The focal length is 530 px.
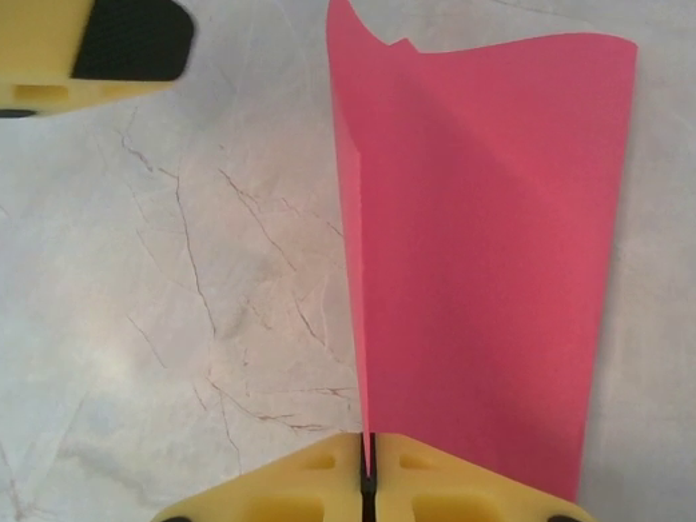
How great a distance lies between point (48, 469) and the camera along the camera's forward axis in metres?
0.14

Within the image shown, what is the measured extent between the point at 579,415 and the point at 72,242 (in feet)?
0.52

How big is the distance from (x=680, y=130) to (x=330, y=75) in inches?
4.00

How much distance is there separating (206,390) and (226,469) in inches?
0.82

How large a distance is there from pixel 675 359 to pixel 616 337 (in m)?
0.01

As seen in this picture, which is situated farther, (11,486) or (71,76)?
(11,486)

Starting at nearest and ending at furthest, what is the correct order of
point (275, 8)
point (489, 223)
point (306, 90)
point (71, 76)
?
1. point (71, 76)
2. point (489, 223)
3. point (306, 90)
4. point (275, 8)

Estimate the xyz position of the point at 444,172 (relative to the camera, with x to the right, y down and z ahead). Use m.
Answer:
(0.025, -0.023, 0.135)

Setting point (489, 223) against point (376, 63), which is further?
point (376, 63)

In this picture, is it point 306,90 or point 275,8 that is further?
point 275,8

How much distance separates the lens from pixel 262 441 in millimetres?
123

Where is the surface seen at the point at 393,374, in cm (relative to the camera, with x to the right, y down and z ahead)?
(1.0, 2.6, 11.9)

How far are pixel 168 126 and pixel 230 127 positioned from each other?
0.03 metres

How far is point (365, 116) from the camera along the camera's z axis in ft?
0.50

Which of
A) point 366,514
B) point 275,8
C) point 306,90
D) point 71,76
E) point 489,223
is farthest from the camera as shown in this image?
point 275,8

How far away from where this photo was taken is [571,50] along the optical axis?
140 mm

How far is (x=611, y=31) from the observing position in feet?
0.47

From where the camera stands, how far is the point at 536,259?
118mm

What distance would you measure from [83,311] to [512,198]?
128 millimetres

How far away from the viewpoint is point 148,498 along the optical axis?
0.13 m

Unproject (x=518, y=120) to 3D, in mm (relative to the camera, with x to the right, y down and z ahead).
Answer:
(44, -36, 134)

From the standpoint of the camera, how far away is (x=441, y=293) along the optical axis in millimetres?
122

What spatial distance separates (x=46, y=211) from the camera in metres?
0.19
